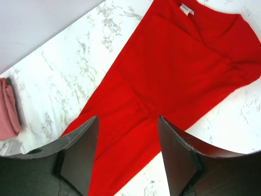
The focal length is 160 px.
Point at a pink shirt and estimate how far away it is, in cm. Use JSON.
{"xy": [8, 110], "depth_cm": 56.8}
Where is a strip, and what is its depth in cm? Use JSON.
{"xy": [175, 69], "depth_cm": 33.9}
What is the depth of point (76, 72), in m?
0.471
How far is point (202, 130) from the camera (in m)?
0.325
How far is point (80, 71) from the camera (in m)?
0.464
